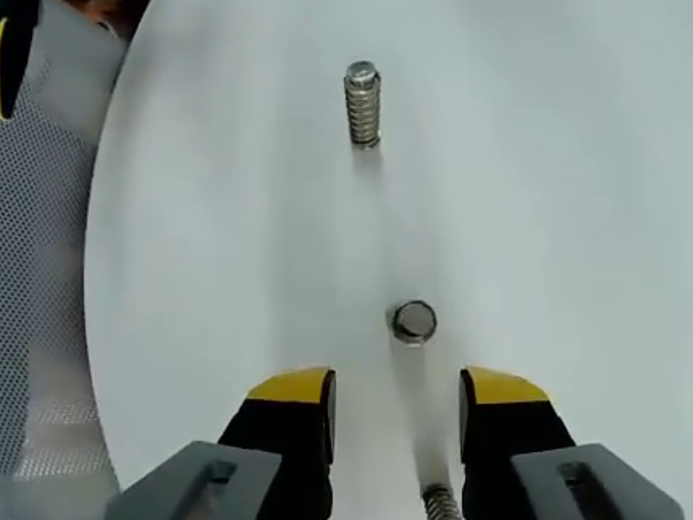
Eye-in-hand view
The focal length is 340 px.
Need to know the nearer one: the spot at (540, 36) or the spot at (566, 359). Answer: The spot at (566, 359).
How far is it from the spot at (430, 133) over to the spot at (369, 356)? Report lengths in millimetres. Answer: 123 mm.
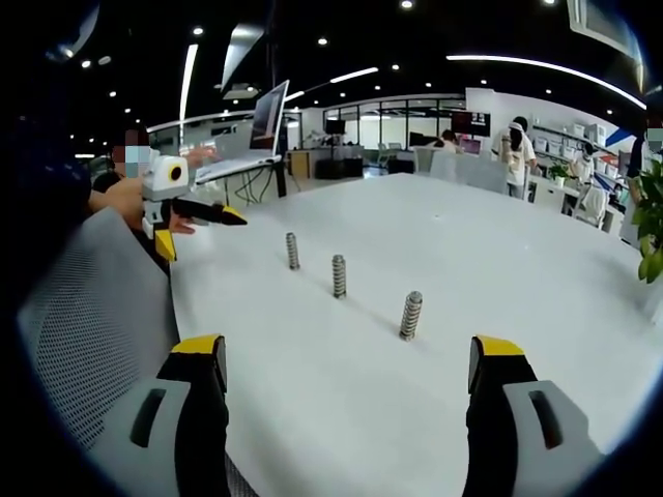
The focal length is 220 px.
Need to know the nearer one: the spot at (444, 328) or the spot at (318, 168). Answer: The spot at (444, 328).
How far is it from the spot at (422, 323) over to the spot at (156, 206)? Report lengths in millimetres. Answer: 380 mm.
